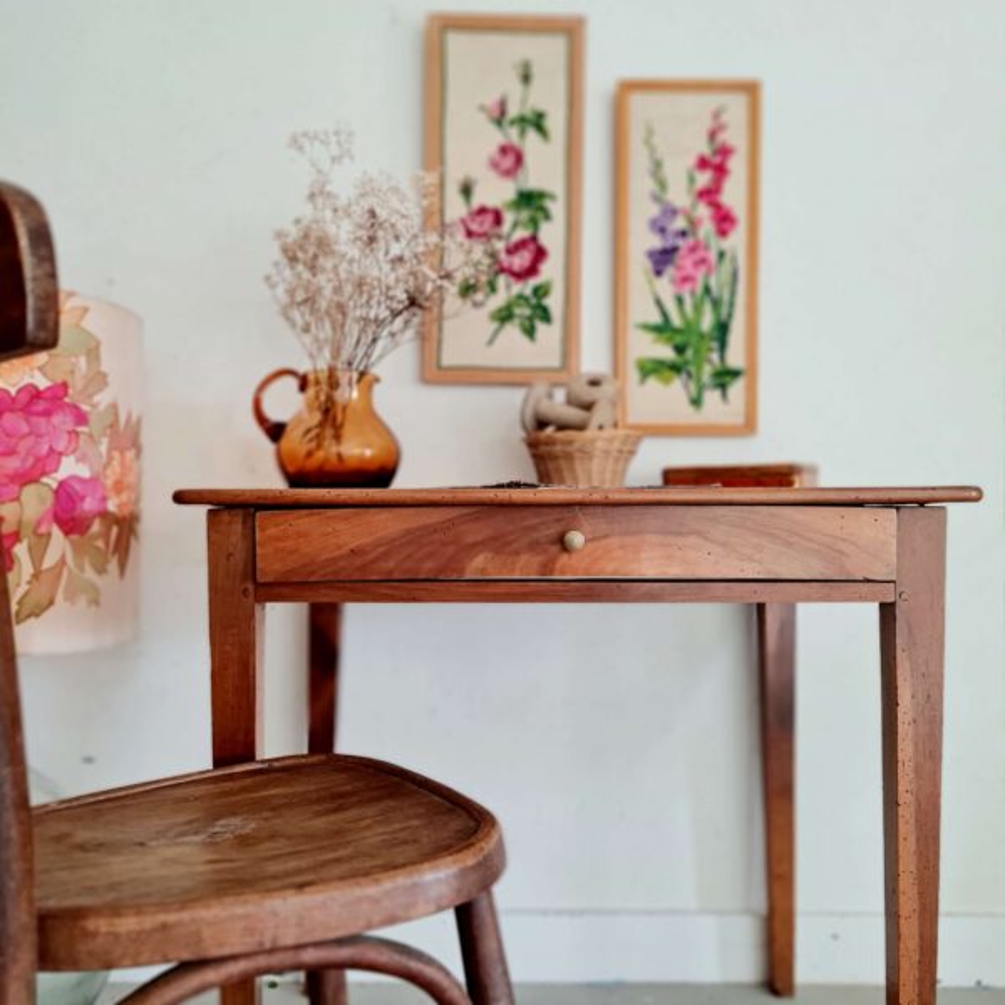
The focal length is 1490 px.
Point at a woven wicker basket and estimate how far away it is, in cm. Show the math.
Location: (583, 456)
Opposite edges: (531, 456), (633, 454)
Span in pixels = sqrt((633 - 531)^2 + (456 - 454)^2) = 102 px
True span: about 12.1 cm
Distance = focal length * true span / span in pixels = 1490 * 12.1 / 102 = 176.8 cm
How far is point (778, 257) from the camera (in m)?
2.037
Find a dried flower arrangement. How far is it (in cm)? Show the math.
Location: (360, 260)
Opposite edges: (340, 394), (350, 133)
Span in pixels = sqrt((350 - 340)^2 + (394 - 133)^2) = 261 px
True span: about 32.1 cm
Distance = focal length * true span / span in pixels = 1490 * 32.1 / 261 = 183.3 cm
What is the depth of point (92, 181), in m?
2.023
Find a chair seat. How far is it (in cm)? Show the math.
Location: (252, 861)
Opposite edges: (37, 888), (496, 828)
Span in pixels = sqrt((496 - 37)^2 + (888 - 828)^2) = 463 px
True span: about 38.9 cm
Distance = focal length * true span / span in pixels = 1490 * 38.9 / 463 = 125.2 cm
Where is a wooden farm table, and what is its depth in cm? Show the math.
Location: (637, 568)
Opposite edges: (181, 501), (938, 702)
Span in pixels = sqrt((938 - 181)^2 + (702 - 501)^2) = 783 px
True span: about 79.0 cm
Distance = focal length * true span / span in pixels = 1490 * 79.0 / 783 = 150.3 cm
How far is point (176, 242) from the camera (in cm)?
202.7
